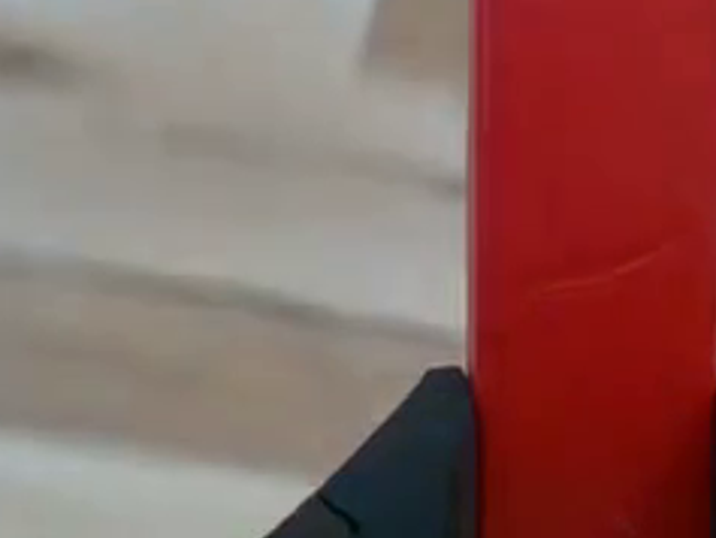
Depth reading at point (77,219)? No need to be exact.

9 in.

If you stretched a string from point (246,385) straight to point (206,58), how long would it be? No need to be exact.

3 in.

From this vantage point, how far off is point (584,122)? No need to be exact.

3 in.

